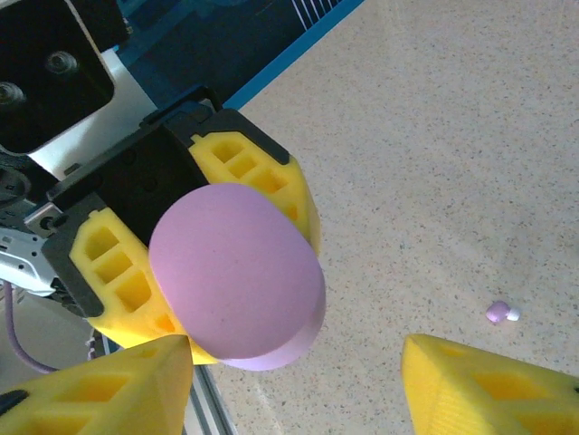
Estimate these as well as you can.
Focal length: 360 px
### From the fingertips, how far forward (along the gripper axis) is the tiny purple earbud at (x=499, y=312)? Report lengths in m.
Something like 0.190 m.

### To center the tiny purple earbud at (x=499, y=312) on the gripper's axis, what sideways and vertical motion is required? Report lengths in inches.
Move the gripper 7.6 in to the right and 5.9 in down.

